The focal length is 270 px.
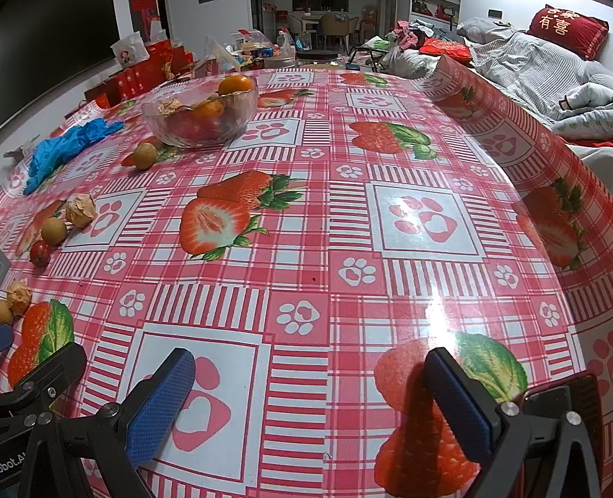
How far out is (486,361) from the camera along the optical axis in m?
0.103

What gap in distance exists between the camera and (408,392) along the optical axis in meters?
0.099

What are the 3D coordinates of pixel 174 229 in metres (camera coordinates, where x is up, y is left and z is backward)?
(0.015, 0.089, -0.169)

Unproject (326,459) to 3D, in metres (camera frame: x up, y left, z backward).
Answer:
(-0.081, -0.008, -0.082)

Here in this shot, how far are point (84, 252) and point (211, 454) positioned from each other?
0.178m

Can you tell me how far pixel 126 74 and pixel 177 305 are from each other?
2.214m

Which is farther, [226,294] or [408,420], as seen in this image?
[226,294]

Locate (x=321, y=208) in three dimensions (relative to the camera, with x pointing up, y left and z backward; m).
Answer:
(0.026, -0.010, -0.176)

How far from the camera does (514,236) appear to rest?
158 mm

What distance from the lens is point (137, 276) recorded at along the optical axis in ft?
0.471

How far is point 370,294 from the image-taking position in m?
0.133

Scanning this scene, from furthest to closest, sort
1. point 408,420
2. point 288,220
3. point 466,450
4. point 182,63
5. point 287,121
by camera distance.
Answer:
point 182,63
point 287,121
point 288,220
point 408,420
point 466,450

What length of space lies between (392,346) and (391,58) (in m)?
2.588

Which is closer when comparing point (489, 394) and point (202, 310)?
point (489, 394)

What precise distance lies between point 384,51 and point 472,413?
2.418 meters

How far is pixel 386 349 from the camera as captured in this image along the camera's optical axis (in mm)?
113

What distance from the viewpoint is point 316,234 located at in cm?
16.1

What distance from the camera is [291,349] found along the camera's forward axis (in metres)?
0.115

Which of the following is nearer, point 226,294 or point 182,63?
point 226,294

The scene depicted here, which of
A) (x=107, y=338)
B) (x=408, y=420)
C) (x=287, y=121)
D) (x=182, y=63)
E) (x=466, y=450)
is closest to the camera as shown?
(x=466, y=450)

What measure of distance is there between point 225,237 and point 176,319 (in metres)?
0.059

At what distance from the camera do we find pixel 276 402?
0.324 ft

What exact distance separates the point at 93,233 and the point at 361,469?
0.789 ft
